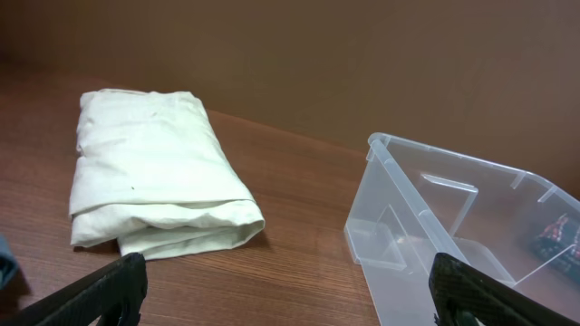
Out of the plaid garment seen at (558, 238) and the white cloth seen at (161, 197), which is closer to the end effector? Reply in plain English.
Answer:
That's the white cloth.
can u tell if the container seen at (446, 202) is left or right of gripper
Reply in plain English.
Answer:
Right, I think.
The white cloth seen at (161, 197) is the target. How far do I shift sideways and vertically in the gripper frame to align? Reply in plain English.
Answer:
To line the gripper up with the white cloth seen at (161, 197) in its own frame, it should move 12.7 cm to the left and 8.7 cm down.
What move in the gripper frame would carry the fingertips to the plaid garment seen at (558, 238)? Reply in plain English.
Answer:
The gripper should go 33.2 cm to the right, 17.0 cm down and 21.3 cm forward.
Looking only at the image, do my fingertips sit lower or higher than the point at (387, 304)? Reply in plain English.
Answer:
In the image, the fingertips appear higher than the point at (387, 304).
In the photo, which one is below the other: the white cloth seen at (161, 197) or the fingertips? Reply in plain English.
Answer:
The fingertips appear below the white cloth seen at (161, 197) in the photo.
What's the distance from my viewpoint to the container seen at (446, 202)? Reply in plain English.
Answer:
39.9 cm.
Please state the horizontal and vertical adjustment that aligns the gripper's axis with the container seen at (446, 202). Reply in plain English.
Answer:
To line the gripper up with the container seen at (446, 202) in its own frame, it should move 21.3 cm to the right and 15.1 cm down.
